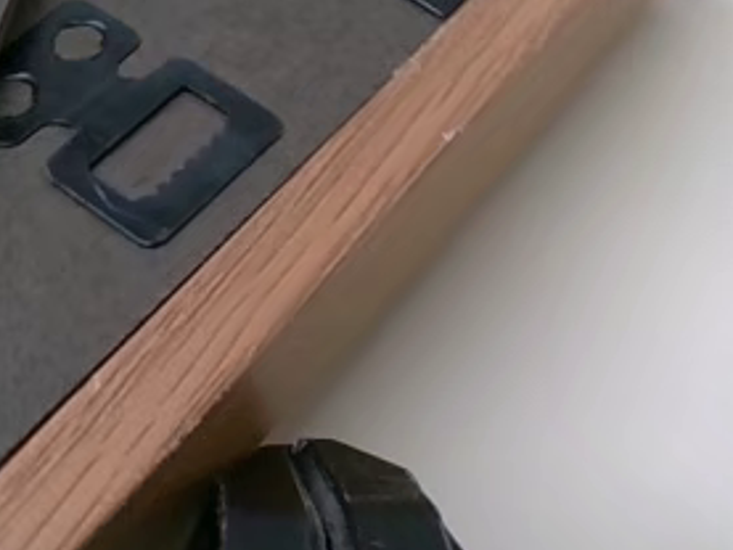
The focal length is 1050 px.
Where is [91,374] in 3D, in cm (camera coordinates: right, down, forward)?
(-2.2, 0.8, 8.2)

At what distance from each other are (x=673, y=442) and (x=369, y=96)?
0.05m

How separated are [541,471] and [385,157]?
38mm

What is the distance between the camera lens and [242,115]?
0.331 ft

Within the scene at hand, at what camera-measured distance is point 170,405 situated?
0.08 metres

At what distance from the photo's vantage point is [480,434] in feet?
0.37

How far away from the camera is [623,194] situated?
134mm

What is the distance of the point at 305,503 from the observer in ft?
0.24

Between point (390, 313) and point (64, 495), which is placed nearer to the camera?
point (64, 495)

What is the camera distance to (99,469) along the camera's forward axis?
0.08 m

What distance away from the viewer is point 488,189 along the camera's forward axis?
5.16 inches

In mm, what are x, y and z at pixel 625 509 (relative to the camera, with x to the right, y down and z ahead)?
(26, 24, 109)

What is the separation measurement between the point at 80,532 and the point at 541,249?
0.07 metres

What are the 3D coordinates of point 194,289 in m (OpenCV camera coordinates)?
(-0.015, 0.001, 0.088)

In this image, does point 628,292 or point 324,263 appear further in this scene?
point 628,292

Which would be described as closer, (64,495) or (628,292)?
(64,495)

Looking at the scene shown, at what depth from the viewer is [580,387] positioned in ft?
0.38

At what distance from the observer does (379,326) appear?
11.8 cm

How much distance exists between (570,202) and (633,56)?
0.089ft

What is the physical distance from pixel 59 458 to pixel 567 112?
8.8 cm
